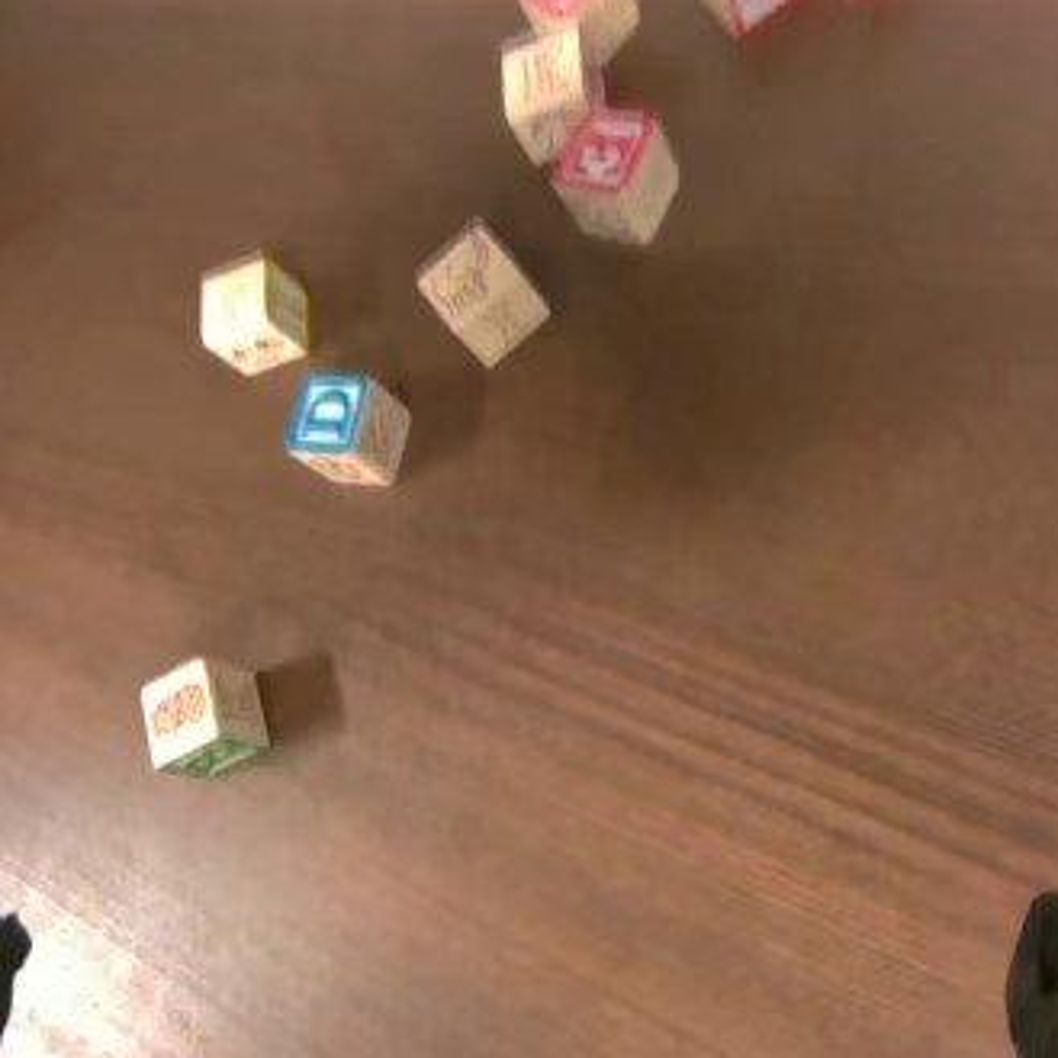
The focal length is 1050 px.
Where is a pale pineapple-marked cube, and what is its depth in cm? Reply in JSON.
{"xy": [252, 294], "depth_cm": 40.7}
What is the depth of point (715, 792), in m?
0.307
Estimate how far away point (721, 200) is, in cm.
36.6
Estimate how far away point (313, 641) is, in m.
0.384
